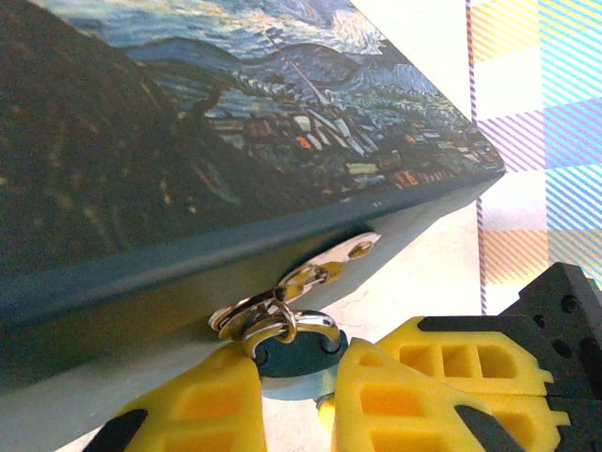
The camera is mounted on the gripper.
Which is at less depth: the spot at pixel <385, 411> or the spot at pixel <568, 279>?
(1) the spot at pixel <385, 411>
(2) the spot at pixel <568, 279>
Answer: 1
Which would the camera see as farther away: the spot at pixel <429, 387> or the spot at pixel <452, 306>?
(1) the spot at pixel <429, 387>
(2) the spot at pixel <452, 306>
Answer: 2
Work out how far the spot at pixel <385, 411> is from the spot at pixel <568, 279>.
(1) 49 millimetres
(2) 105 millimetres
Answer: 2
Which one's nearer, the spot at pixel <516, 420> or the spot at pixel <532, 237>?
(1) the spot at pixel <532, 237>
(2) the spot at pixel <516, 420>
Answer: 2
